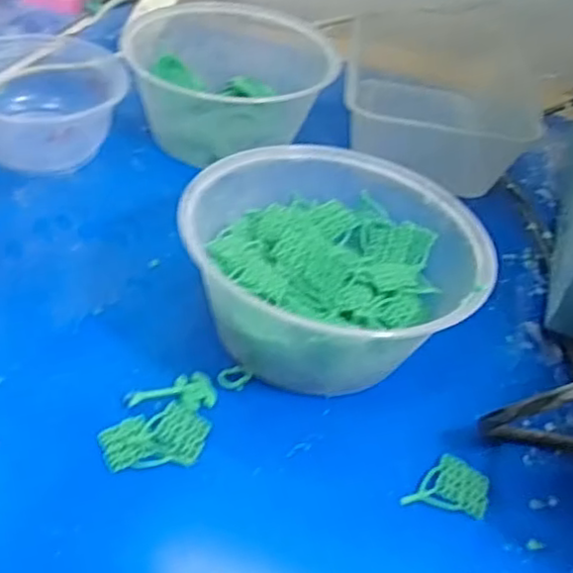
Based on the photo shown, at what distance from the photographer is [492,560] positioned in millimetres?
332

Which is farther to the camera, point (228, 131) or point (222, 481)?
point (228, 131)

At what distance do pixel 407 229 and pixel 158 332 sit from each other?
16.6cm

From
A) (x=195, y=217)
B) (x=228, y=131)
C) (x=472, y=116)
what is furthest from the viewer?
(x=472, y=116)

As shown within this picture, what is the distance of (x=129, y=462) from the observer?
0.330 m

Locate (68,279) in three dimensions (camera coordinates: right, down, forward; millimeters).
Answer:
(-142, -4, 423)

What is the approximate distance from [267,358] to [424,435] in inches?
3.70

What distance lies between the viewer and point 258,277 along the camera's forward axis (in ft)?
1.255

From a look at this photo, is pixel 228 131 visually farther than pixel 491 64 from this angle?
No

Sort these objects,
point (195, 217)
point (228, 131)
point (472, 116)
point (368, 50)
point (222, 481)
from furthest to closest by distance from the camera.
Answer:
1. point (368, 50)
2. point (472, 116)
3. point (228, 131)
4. point (195, 217)
5. point (222, 481)

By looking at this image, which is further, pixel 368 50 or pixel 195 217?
pixel 368 50

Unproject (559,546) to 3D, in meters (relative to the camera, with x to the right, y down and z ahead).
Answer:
(0.129, 0.127, 0.347)

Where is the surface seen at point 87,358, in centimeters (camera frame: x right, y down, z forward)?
(-11.6, 4.2, 38.0)

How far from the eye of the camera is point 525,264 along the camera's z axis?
517 mm

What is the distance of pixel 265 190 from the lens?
442 millimetres

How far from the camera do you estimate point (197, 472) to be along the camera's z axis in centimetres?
33.6

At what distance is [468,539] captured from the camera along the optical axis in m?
0.339

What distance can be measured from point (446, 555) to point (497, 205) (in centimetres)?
30.2

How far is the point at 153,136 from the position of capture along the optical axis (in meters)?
0.555

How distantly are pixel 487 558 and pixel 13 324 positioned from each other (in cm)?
28.3

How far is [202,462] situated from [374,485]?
0.289ft

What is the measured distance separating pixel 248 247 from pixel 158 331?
0.242 feet

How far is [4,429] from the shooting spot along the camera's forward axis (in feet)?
1.099
